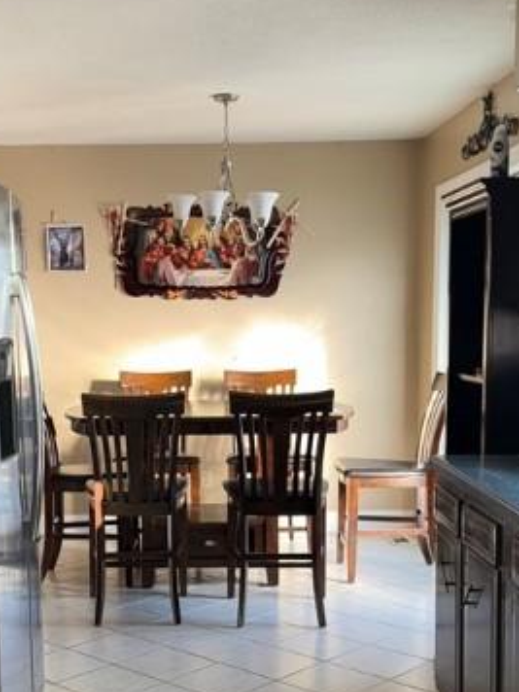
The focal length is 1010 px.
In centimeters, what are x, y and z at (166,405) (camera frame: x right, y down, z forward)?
(-41, 26, 439)

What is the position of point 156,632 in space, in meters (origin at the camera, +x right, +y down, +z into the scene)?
(-0.45, 1.25, 4.30)

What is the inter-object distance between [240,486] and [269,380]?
1.76 meters

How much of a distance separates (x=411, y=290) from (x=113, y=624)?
3122 mm

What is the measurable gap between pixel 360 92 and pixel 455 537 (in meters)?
2.76

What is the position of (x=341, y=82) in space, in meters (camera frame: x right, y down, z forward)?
(0.38, -1.24, 4.96)

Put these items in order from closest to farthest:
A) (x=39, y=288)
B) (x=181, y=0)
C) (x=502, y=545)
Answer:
(x=502, y=545), (x=181, y=0), (x=39, y=288)

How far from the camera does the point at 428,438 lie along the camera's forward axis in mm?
5462

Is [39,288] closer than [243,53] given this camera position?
No

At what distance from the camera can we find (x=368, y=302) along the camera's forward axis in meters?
6.54

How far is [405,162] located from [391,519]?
242 centimetres

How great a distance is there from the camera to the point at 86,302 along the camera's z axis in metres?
6.44

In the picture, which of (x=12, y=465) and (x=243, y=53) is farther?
(x=243, y=53)

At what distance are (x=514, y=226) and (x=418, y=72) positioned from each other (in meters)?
1.64

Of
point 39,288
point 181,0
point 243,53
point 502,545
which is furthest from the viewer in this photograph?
point 39,288

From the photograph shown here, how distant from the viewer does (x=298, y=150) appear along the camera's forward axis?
21.5ft

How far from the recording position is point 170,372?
6304 millimetres

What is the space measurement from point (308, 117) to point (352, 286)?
3.96 feet

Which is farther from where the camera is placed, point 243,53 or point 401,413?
point 401,413

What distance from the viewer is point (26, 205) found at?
6.45 m

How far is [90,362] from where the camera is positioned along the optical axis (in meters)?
6.46

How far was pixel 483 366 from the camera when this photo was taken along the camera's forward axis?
351 centimetres

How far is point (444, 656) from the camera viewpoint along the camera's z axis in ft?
11.0
